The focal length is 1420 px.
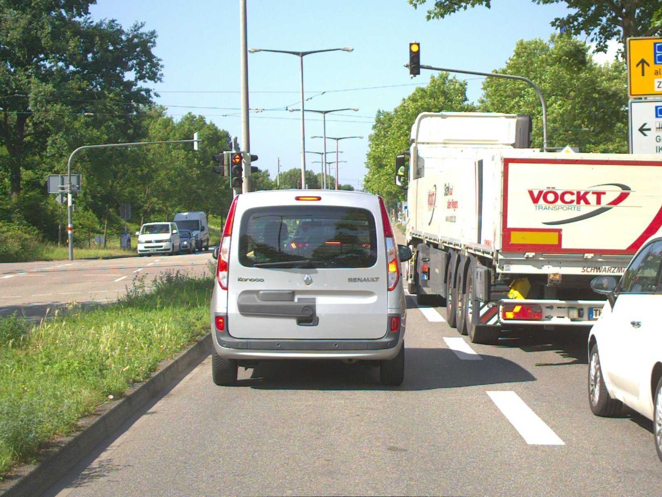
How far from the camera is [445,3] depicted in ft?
98.7

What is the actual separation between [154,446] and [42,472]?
1.83 m

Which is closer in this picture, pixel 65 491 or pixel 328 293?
pixel 65 491

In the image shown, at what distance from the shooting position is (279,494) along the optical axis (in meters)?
7.79

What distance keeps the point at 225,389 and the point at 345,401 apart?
141cm

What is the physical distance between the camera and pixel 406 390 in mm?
12654

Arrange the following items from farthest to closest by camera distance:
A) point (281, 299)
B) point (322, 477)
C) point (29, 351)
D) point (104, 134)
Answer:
point (104, 134) > point (29, 351) > point (281, 299) > point (322, 477)

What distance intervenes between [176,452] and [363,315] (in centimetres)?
340

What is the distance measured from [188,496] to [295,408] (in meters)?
3.77

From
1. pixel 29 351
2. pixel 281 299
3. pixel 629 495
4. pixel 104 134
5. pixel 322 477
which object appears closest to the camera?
pixel 629 495

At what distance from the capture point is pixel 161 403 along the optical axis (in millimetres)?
11774

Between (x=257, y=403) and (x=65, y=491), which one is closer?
(x=65, y=491)

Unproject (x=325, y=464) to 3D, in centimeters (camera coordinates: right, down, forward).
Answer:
(-4, 133, 879)

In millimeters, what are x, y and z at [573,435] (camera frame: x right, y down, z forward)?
(1732, 1328, 10111)

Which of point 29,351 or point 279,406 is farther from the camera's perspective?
point 29,351

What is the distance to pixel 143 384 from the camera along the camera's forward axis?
11.7 m

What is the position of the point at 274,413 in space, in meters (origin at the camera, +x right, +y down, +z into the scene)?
(-0.44, 1.28, 11.13)

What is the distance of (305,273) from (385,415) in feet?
5.65

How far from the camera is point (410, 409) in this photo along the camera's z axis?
11465 millimetres

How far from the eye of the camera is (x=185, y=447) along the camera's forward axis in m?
9.44

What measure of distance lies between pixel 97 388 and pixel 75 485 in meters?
2.72

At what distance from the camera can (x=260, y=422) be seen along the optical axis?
10.6 m

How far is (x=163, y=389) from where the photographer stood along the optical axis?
12.0 metres
